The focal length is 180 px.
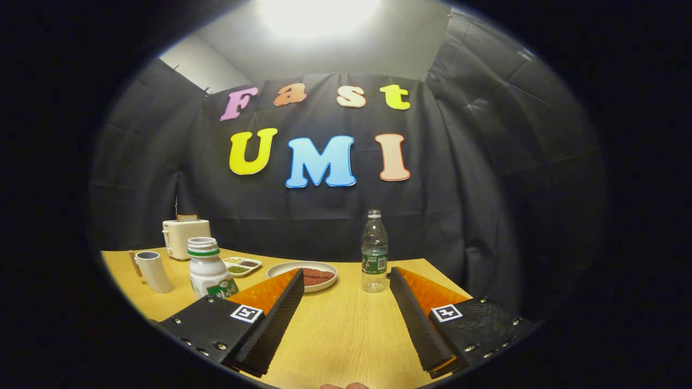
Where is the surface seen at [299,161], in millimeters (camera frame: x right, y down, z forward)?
(-255, -238, 867)

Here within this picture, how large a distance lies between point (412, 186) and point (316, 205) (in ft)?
1.622

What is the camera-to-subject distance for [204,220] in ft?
1.801

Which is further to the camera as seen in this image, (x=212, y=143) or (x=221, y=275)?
(x=212, y=143)

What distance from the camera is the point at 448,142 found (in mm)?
833

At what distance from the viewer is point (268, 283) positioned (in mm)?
110

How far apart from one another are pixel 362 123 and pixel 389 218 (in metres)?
0.615

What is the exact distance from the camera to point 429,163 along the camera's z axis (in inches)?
33.71

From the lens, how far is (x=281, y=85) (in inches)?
36.31

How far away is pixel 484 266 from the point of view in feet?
1.936

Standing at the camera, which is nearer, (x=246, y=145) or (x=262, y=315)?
(x=262, y=315)

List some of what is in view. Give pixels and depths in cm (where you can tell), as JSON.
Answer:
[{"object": "round plate", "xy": [318, 277], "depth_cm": 44.1}, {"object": "person", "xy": [346, 386]}, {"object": "tabletop", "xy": [335, 329], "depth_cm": 22.7}, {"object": "cream toaster", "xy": [185, 236]}, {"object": "clear water bottle", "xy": [374, 254]}, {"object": "cup", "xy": [154, 271]}]

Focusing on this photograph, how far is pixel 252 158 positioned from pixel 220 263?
889 millimetres

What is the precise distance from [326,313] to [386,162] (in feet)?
2.631

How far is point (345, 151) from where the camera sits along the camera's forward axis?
34.76 inches

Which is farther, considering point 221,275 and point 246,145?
point 246,145

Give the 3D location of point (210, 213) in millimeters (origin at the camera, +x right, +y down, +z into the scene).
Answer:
(-813, 82, 805)

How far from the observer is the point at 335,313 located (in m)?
0.287
